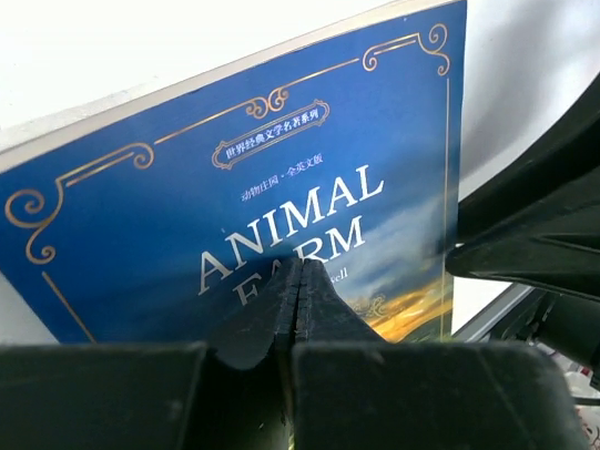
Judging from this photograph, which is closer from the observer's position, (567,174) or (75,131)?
(75,131)

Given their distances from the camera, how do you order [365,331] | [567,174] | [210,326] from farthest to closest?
[567,174]
[210,326]
[365,331]

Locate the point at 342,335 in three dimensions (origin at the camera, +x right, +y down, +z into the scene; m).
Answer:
(0.008, 0.021, 0.081)

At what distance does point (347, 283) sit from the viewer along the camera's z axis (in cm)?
16.4

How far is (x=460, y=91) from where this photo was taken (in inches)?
5.52

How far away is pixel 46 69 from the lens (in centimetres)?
9.0

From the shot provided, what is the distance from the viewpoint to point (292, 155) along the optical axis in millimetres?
119

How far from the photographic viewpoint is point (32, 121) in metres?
0.092

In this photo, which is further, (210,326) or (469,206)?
(469,206)

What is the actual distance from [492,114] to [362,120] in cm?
12.5

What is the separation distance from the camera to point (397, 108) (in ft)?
0.430

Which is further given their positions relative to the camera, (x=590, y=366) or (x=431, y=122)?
(x=590, y=366)

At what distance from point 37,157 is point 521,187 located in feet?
0.543

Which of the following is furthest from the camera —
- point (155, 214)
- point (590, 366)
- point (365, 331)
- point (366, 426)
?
point (590, 366)

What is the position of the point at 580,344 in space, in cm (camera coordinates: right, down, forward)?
(26.0, 11.1, 38.8)

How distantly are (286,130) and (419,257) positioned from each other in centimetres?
9.2

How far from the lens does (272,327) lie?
3.40 inches

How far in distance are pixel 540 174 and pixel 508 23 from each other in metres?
0.077

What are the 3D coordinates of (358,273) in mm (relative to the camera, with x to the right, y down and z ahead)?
(22, 18, 163)

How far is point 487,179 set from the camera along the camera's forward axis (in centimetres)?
24.1

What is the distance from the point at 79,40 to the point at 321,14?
6.8 centimetres

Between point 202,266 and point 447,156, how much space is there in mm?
95

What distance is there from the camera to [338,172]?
0.132 metres
